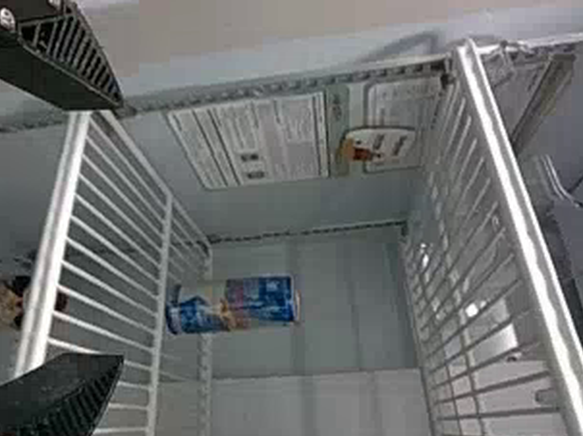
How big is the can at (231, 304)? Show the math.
True size ≈ 13.1 cm
Endpoints: (167, 309), (298, 299)
Apparent size = √((298 - 167)² + (309 - 299)²) = 131 px
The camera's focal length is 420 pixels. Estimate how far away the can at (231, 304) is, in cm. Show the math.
Depth = focal length · true size / apparent size = 420 · 13.1 / 131 = 42.0 cm
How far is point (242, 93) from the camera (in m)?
0.350
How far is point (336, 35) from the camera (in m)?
0.304
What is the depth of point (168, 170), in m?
0.450
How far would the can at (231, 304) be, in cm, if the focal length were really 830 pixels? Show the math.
Depth = focal length · true size / apparent size = 830 · 13.1 / 131 = 83.0 cm
